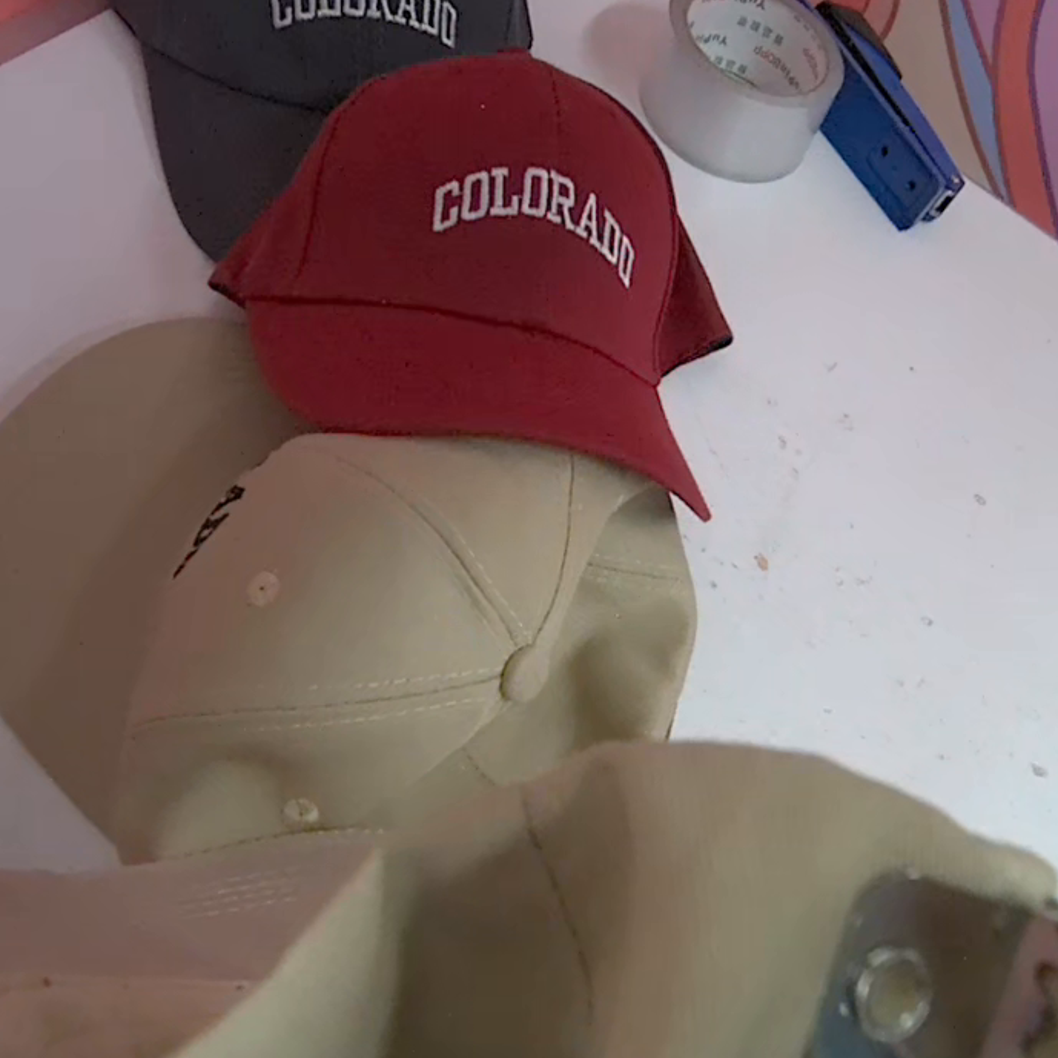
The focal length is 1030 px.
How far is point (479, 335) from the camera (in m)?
0.346
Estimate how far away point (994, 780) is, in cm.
41.0
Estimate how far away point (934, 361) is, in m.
0.521
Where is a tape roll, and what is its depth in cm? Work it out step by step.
Position in the image: (750, 68)
Edge pixels: (663, 55), (827, 109)
Span in the image = √((827 - 663)² + (109 - 55)²) = 173 px
True span ≈ 8.7 cm
Distance = focal length × true span / span in the image = 1030 × 8.7 / 173 = 51.8 cm
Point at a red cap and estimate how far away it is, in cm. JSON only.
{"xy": [464, 278], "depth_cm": 35.2}
